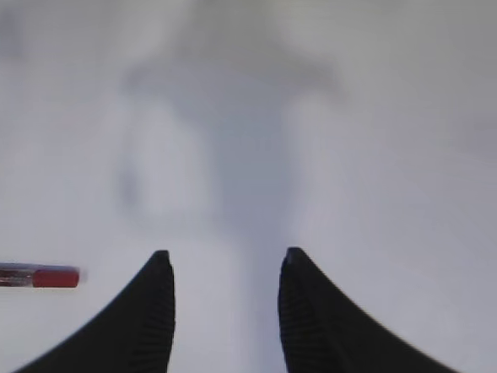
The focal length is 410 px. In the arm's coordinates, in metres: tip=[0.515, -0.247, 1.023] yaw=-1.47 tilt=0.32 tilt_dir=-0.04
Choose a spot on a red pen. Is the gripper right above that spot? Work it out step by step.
Red pen: at (16, 277)
Going straight down, the gripper lands at: (206, 175)
Error right in the picture ≈ -0.151 m
Error up in the picture ≈ -0.078 m
Picture right, in the arm's axes = (cos(yaw), sin(yaw)) = (cos(-1.47), sin(-1.47)) = (0.101, -0.995)
Picture up, in the arm's axes = (-sin(yaw), cos(yaw)) = (0.995, 0.101)
Move = error right * picture right + error up * picture up = -0.151 * (0.101, -0.995) + (-0.078) * (0.995, 0.101) = (-0.093, 0.142) m
New position = tip + move = (0.515, -0.247) + (-0.093, 0.142) = (0.422, -0.105) m
Length of the move = sqrt((-0.093)^2 + 0.142^2) = 0.170 m
Lined up (within 0.02 m)? 0.170 >= 0.02, so no
